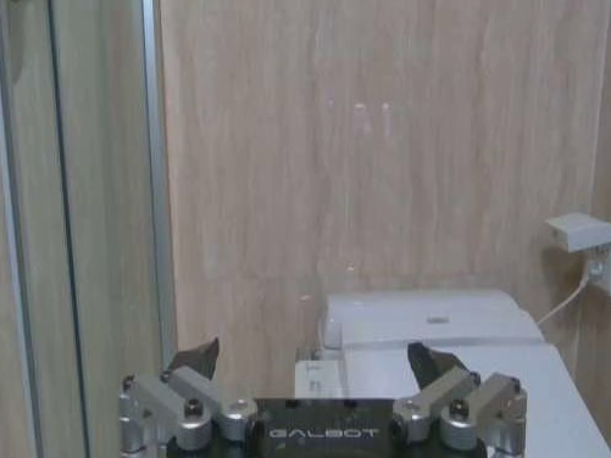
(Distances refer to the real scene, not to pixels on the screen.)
How far is the spot at pixel (294, 158) located from the spot at pixel (520, 89)?
572 millimeters
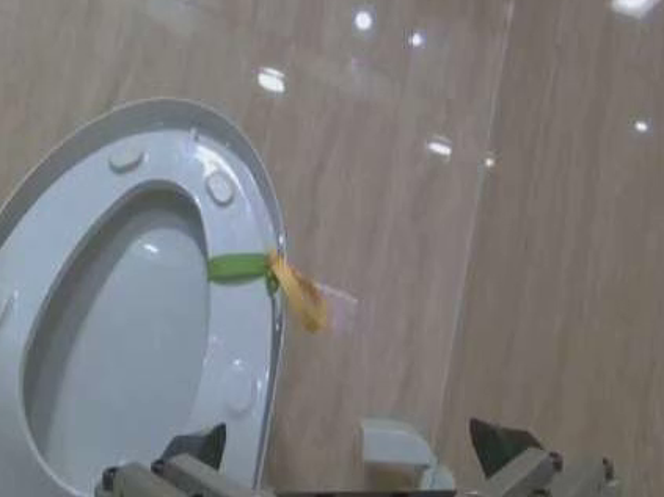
How far is the spot at pixel (636, 366) located from the spot at pixel (548, 317)?
181 millimeters
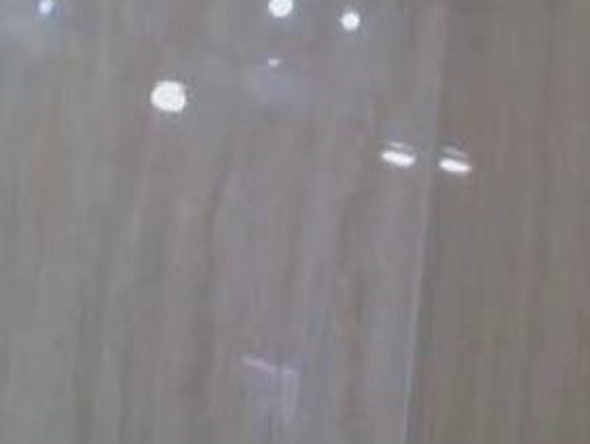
How far is the spot at pixel (468, 271) located from the spot at pixel (320, 415)?
289 millimeters
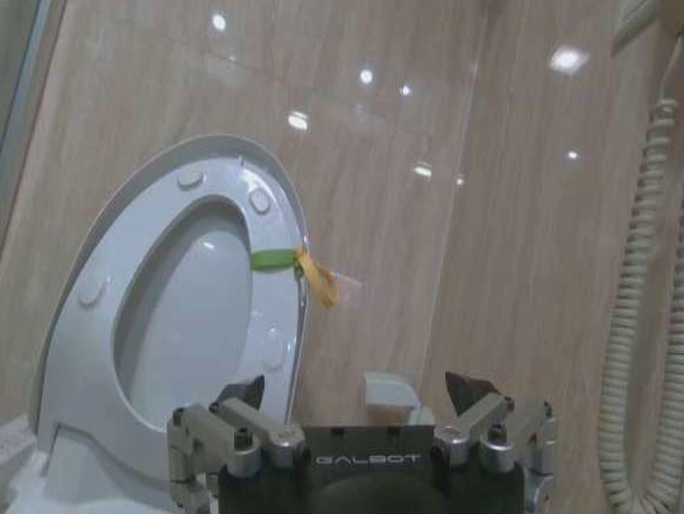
How far is the spot at pixel (301, 25) located from the spot at pixel (169, 122)?
387 millimeters
